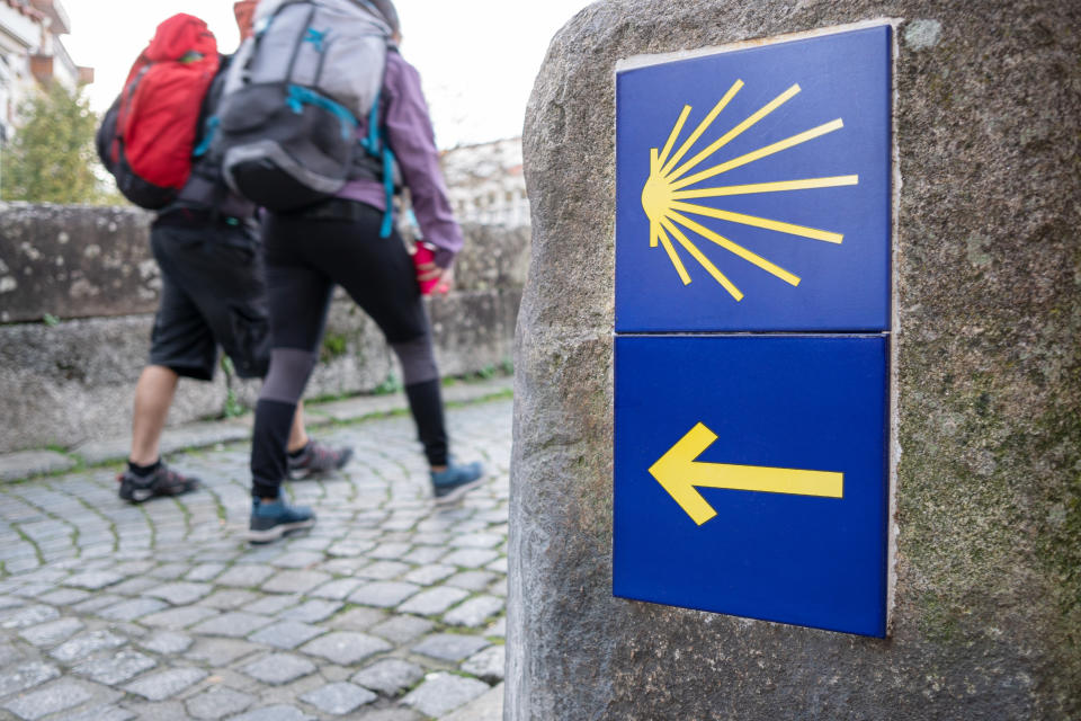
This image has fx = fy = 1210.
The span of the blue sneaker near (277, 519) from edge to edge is 11 cm.
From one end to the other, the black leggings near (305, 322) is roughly 90 cm.
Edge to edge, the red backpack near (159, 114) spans 26 cm.
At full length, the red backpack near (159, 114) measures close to 60 cm.
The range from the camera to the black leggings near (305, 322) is 361 cm.
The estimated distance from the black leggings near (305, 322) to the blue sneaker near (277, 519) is 60 cm.
